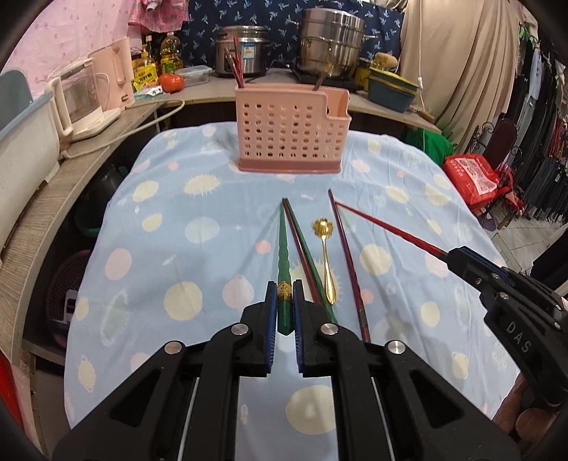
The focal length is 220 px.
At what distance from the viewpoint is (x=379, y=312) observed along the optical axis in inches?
8.73

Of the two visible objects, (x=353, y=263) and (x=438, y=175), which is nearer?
(x=353, y=263)

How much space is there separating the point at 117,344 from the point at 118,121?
0.555 m

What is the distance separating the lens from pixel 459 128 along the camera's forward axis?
3.021ft

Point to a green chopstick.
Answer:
(284, 262)

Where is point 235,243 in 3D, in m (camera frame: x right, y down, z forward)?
(-0.062, 0.016, 0.269)

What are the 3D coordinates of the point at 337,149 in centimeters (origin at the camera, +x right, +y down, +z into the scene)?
(9.1, -14.0, 35.3)

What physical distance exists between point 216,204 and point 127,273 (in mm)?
162

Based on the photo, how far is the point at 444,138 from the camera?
88.8 cm

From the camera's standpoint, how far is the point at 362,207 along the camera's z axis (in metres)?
0.329

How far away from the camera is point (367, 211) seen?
1.065 ft

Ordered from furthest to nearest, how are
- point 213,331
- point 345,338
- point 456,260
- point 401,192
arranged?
1. point 401,192
2. point 213,331
3. point 456,260
4. point 345,338

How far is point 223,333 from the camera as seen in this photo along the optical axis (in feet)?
0.228

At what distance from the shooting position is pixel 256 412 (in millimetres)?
145

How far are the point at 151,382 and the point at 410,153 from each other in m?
0.565

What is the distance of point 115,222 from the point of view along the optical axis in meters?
0.271

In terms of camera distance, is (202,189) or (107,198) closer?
(202,189)

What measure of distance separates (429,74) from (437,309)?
4.192ft
